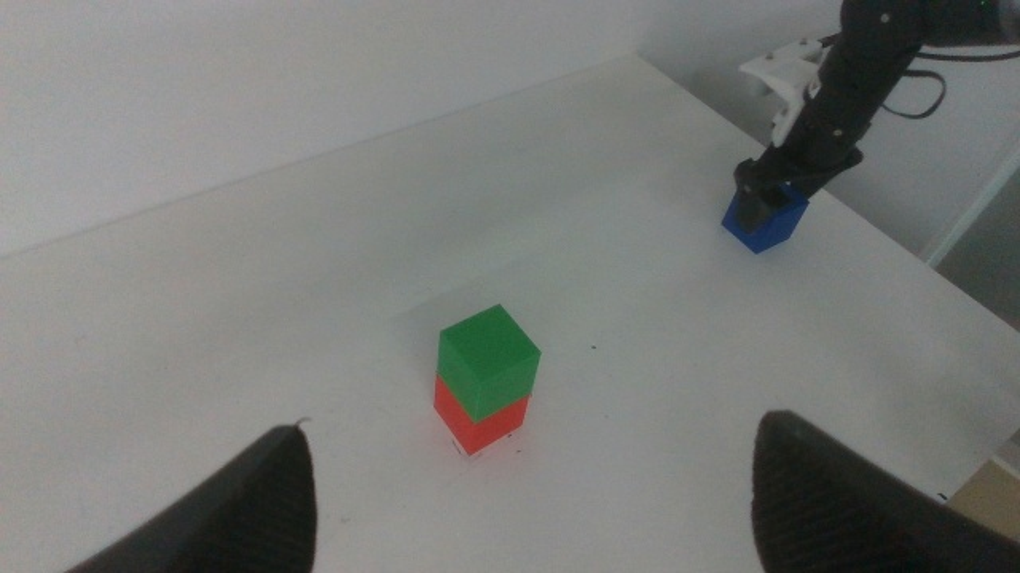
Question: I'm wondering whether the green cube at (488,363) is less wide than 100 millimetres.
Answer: yes

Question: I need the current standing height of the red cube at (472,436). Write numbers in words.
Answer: forty-one millimetres

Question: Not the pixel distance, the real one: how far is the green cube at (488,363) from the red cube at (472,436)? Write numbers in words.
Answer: seventy-two millimetres

